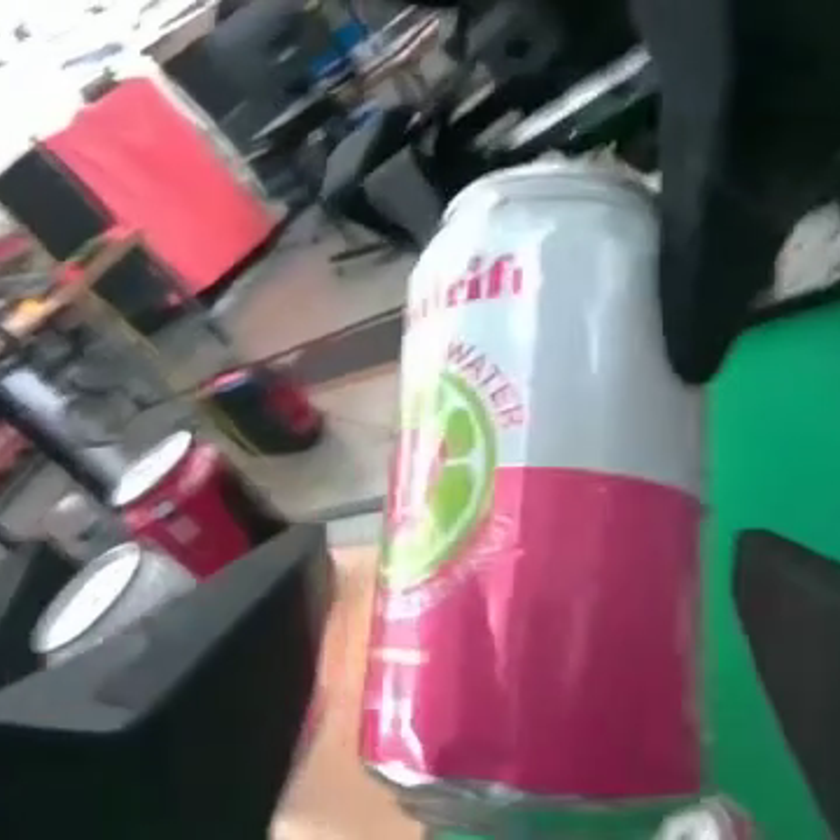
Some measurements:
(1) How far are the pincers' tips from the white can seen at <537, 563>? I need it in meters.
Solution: around 0.018 metres
